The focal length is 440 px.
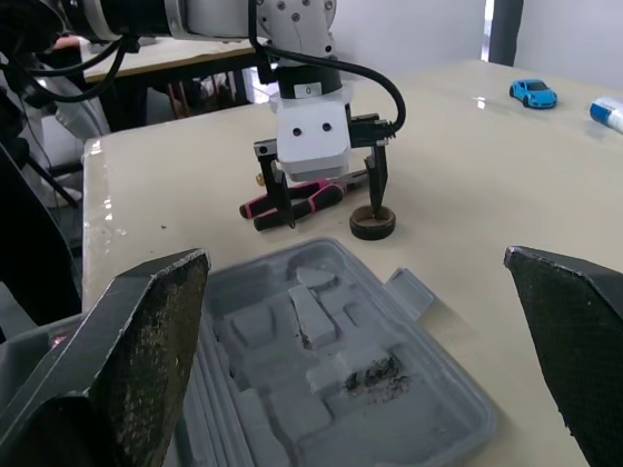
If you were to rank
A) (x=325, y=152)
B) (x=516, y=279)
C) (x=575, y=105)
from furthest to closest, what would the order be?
(x=575, y=105), (x=325, y=152), (x=516, y=279)

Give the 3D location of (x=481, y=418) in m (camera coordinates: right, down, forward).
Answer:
(0.082, 0.089, 0.208)

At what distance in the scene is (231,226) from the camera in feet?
1.385

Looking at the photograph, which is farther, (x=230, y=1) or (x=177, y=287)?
(x=230, y=1)

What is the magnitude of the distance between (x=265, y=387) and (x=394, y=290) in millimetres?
104

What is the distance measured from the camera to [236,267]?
0.329 m

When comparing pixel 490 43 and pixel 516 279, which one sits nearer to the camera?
pixel 516 279

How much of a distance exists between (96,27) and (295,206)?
0.208 metres

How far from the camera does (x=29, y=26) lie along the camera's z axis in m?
0.291

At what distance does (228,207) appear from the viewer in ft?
1.499

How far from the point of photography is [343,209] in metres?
0.423

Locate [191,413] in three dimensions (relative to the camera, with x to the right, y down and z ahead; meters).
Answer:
(-0.064, 0.096, 0.232)

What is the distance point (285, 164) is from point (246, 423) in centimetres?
15.2

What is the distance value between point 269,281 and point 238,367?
0.262ft

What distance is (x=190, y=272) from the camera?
88mm

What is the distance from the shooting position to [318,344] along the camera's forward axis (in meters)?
0.265

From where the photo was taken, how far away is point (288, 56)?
0.289m

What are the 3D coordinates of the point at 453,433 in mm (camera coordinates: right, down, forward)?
(68, 96, 207)

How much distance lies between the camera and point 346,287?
1.000 feet

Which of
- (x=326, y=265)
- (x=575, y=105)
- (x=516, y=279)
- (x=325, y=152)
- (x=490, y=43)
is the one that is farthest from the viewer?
(x=490, y=43)

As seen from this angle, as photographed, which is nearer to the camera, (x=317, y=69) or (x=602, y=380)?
(x=602, y=380)

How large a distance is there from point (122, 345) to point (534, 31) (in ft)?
3.238

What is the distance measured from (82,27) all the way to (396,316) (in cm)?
28.8
